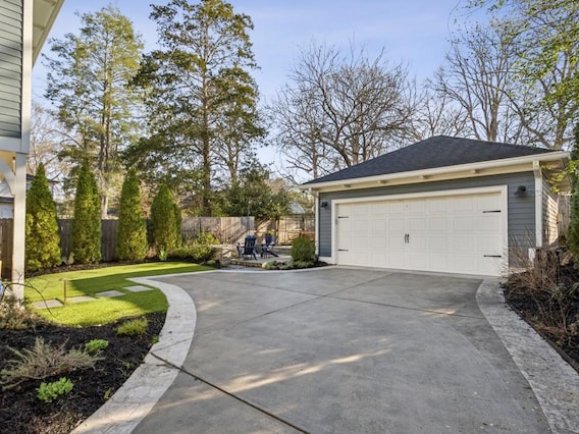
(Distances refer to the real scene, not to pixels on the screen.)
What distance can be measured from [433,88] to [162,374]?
1889 cm

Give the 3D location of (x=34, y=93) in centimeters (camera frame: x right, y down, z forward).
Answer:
(-1394, -676, 1814)

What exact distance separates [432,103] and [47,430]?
20.0 metres

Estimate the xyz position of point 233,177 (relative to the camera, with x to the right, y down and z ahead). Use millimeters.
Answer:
(-3068, -2157, 18608)

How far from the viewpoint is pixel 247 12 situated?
17.7m

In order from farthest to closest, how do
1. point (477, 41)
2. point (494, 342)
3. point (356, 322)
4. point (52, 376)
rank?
1. point (477, 41)
2. point (356, 322)
3. point (494, 342)
4. point (52, 376)

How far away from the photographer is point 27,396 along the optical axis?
88.6 inches

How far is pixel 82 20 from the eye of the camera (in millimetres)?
18107

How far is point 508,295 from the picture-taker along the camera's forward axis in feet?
18.1

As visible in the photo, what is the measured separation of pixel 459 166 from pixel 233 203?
1224 cm

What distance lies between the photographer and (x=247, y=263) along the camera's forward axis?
1068cm

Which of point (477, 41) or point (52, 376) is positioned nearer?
point (52, 376)

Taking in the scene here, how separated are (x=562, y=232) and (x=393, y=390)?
7870mm

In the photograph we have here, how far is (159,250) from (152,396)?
10.4 meters

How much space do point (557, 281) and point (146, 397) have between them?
5809mm

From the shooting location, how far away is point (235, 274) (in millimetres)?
8592

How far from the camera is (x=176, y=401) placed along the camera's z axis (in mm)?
2377

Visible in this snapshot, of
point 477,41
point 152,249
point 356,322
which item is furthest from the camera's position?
point 477,41

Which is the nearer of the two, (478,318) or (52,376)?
(52,376)

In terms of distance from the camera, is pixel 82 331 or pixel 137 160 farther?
pixel 137 160

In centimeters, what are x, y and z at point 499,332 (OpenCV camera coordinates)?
(233, 128, 387)

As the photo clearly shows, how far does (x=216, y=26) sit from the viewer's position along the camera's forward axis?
17254 millimetres

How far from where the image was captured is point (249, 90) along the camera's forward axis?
1778cm
